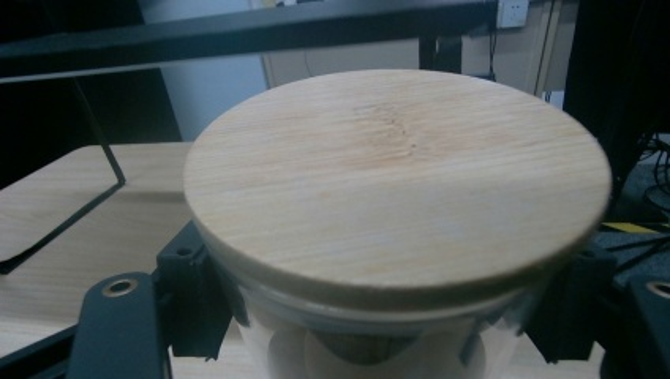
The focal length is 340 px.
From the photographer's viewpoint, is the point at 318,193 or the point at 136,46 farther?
the point at 136,46

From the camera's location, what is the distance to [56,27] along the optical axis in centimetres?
127.7

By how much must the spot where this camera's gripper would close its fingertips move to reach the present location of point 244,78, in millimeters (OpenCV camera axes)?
(-437, -534, 1515)

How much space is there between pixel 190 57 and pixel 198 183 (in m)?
0.173

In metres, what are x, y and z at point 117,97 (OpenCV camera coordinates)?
(-0.955, -0.406, 1.504)

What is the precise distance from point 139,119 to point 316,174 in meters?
1.804

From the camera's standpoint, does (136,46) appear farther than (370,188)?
Yes

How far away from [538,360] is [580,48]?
1340 millimetres

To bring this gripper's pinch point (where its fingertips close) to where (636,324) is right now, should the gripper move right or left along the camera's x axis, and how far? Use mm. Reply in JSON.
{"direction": "right", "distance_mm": 43}

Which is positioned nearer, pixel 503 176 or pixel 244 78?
pixel 503 176

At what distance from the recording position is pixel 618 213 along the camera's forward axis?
4.032ft

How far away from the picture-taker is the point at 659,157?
1.286m

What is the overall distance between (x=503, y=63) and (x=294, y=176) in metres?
1.628

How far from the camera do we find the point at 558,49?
136.9 centimetres

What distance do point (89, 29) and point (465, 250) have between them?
5.755 ft

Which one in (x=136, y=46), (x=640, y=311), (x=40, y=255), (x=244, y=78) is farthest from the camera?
(x=244, y=78)

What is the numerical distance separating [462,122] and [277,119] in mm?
43

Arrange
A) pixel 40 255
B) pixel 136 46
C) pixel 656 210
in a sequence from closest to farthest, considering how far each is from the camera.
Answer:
pixel 136 46, pixel 40 255, pixel 656 210

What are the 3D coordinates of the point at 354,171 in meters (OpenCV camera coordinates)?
(0.004, -0.003, 0.065)

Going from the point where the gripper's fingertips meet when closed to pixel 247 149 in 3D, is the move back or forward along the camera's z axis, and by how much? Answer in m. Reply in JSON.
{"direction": "back", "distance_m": 0.040}

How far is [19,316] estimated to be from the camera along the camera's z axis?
303mm

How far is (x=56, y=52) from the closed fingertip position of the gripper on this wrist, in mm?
231

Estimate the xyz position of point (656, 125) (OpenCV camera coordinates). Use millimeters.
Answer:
(1088, -215, 1153)

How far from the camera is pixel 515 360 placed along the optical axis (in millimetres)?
220

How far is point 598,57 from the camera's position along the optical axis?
46.25 inches

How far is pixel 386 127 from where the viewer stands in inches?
3.03

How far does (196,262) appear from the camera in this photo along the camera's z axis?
7.0cm
